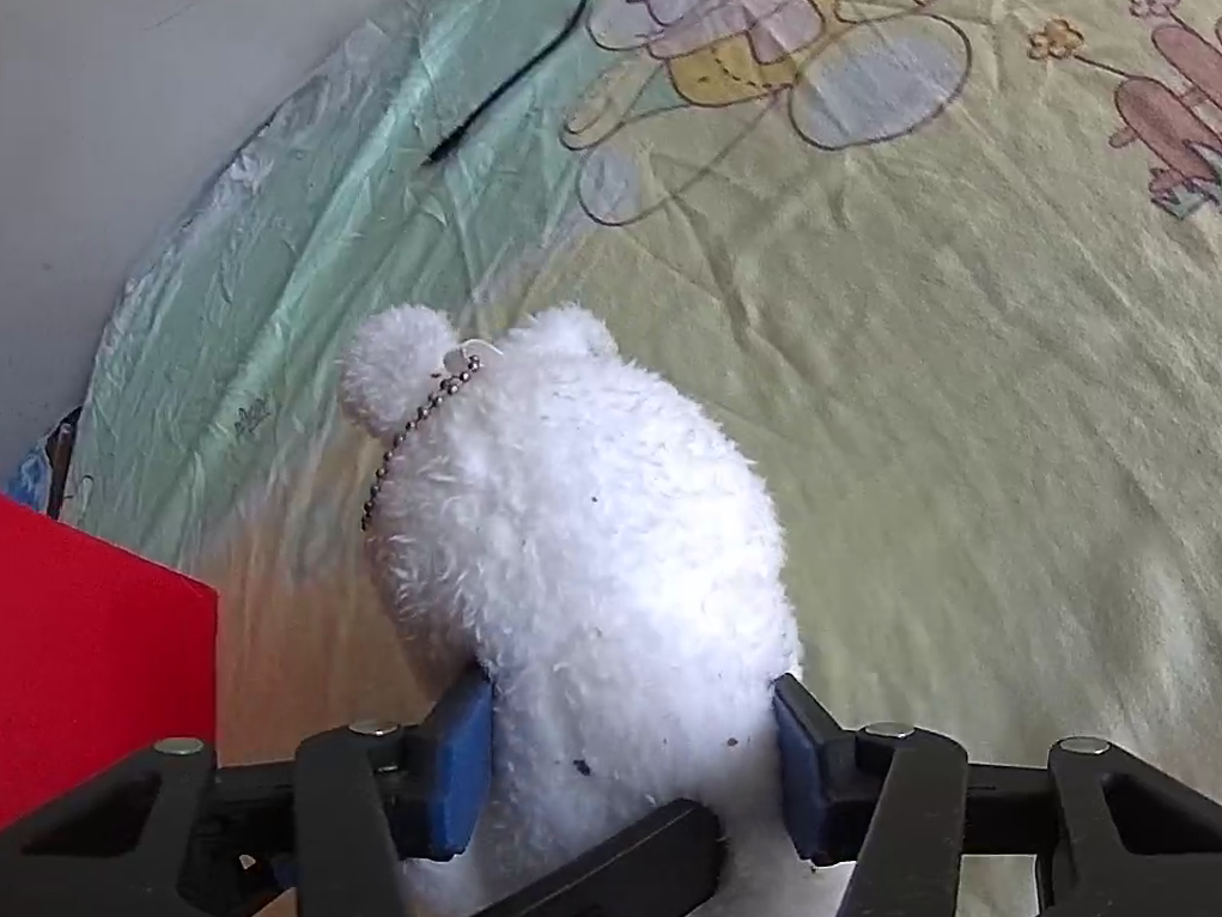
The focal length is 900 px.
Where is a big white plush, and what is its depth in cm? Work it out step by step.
Pixel: (569, 524)
Edges: (413, 657), (789, 602)
Span in the image = √((789 - 413)² + (657 - 602)²) = 380 px
True span ≈ 6.0 cm
Distance from the camera = focal length × true span / span in the image = 900 × 6.0 / 380 = 14.2 cm
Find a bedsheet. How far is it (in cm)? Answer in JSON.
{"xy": [1141, 346], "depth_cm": 17.8}
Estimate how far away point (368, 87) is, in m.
0.50
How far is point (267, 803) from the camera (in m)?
0.08
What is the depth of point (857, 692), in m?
0.19
